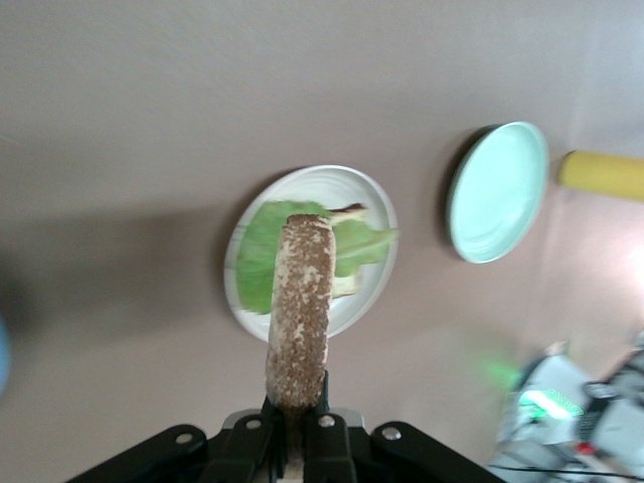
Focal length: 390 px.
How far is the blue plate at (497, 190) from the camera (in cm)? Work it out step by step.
Real size ~ 19.7 cm
Opposite edges: (469, 261), (524, 122)
Size in the image = sqrt((524 - 469)**2 + (261 - 122)**2) = 149 px
Depth = focal length * real size / size in the image = 390 * 19.7 / 149 = 51.6 cm
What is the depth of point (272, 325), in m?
0.127
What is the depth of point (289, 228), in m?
0.132
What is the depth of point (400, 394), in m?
0.610
